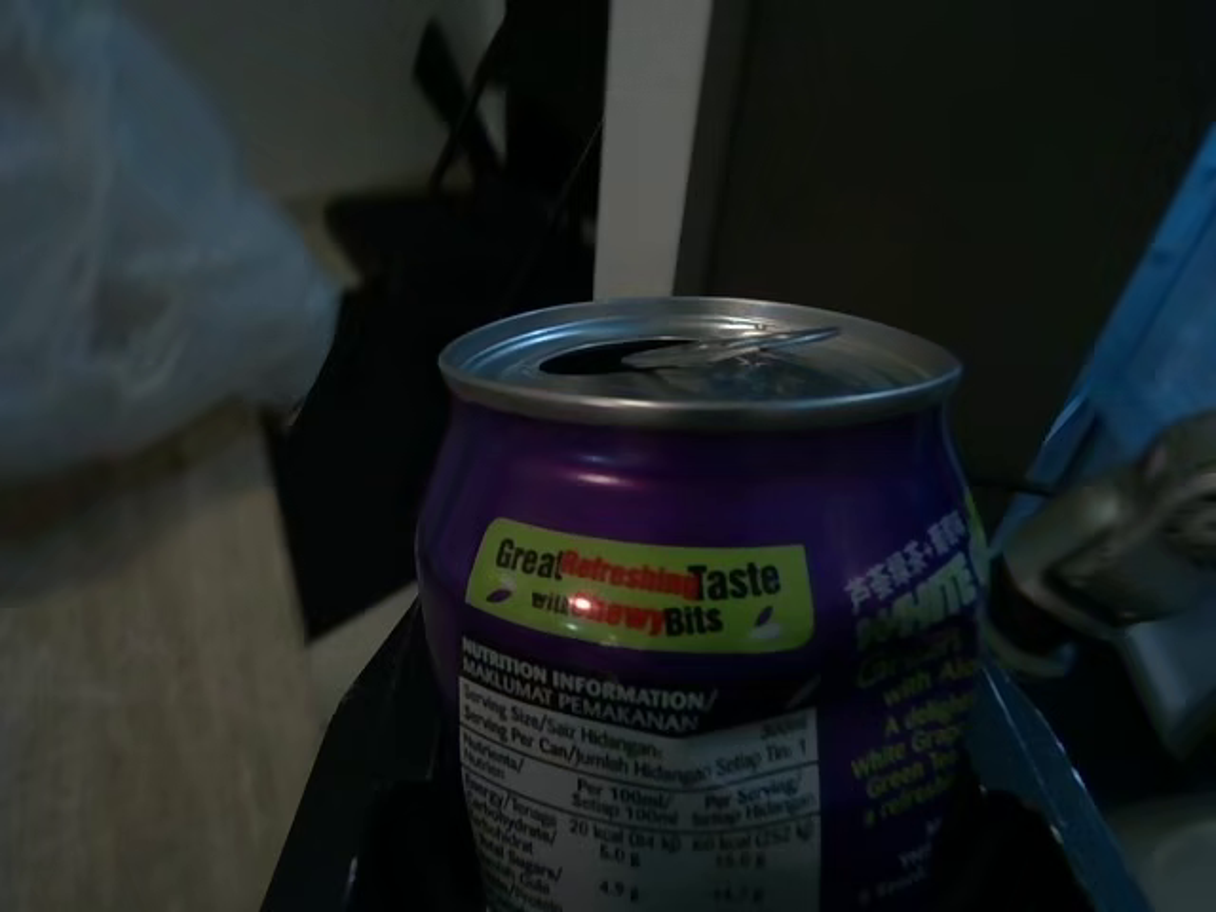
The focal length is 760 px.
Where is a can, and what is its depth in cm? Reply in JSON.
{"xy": [703, 570], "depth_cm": 5.5}
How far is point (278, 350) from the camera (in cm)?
26.5
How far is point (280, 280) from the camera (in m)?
0.256
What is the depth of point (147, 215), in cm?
22.7
